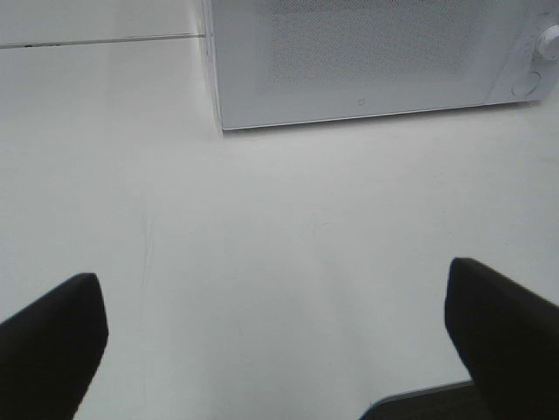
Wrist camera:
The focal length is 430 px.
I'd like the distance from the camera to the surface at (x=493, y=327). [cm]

10.0

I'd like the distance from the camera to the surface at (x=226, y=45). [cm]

44.1

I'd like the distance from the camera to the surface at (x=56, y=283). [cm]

40.6

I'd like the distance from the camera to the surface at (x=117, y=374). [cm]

35.3

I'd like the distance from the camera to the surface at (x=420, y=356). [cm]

37.1

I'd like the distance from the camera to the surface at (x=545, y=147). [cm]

54.9

